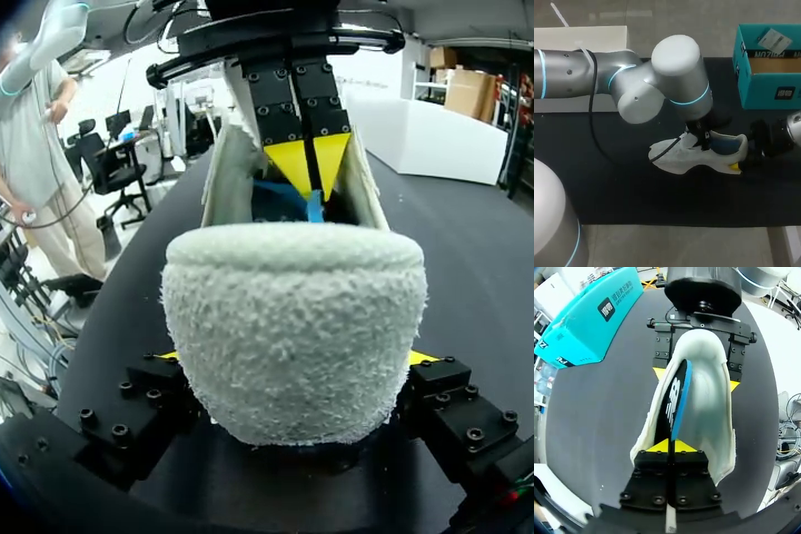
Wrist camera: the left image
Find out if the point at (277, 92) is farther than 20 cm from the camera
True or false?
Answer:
False.
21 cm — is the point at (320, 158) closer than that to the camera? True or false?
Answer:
True.
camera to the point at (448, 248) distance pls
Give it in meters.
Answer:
Close to 0.192 m.
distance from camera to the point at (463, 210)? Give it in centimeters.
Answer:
Close to 25.0 cm.
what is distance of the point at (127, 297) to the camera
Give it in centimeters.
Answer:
Looks like 18.5 cm.
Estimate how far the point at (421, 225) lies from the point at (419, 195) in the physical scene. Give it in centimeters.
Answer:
Roughly 9.5 cm in a straight line.
